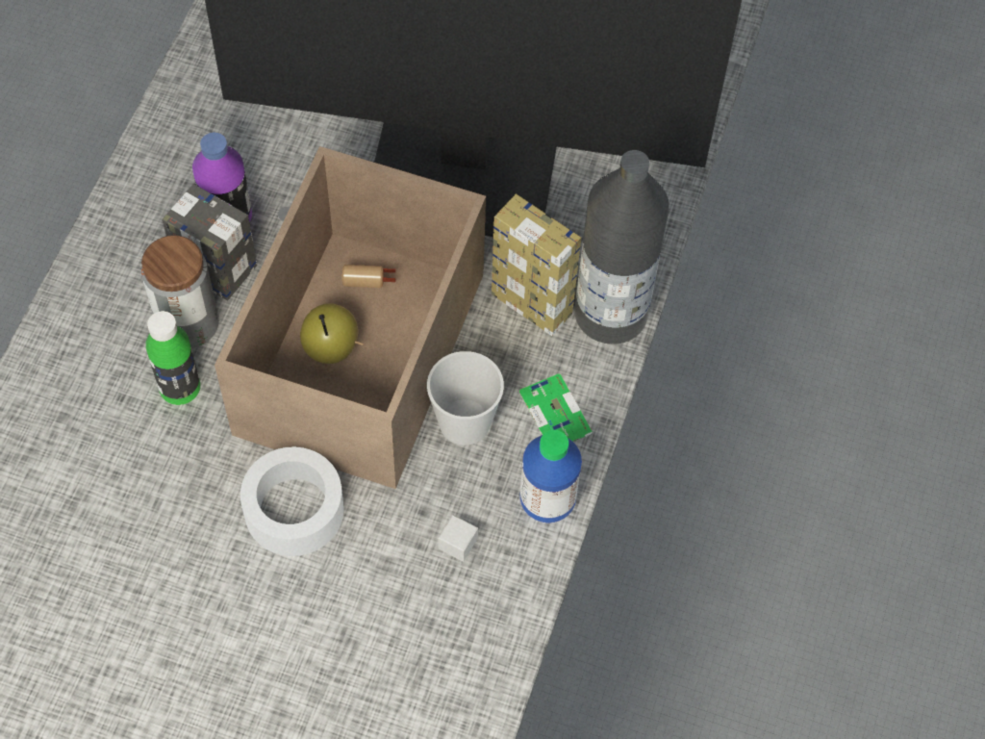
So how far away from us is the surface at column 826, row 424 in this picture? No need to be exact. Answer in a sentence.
The depth is 10 feet.
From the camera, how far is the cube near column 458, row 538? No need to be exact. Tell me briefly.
About 6 feet from the camera.
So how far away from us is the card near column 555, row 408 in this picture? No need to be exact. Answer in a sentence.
Its depth is about 7 feet.
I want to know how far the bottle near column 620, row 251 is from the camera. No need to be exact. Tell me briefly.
About 6 feet.
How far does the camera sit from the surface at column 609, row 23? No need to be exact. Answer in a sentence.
I'd say 6 feet.
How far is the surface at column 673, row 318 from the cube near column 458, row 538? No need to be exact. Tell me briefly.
Close to 4 feet.
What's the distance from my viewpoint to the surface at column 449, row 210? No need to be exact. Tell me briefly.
Around 7 feet.
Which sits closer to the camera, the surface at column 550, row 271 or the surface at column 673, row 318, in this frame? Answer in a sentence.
The surface at column 550, row 271 is closer to the camera.
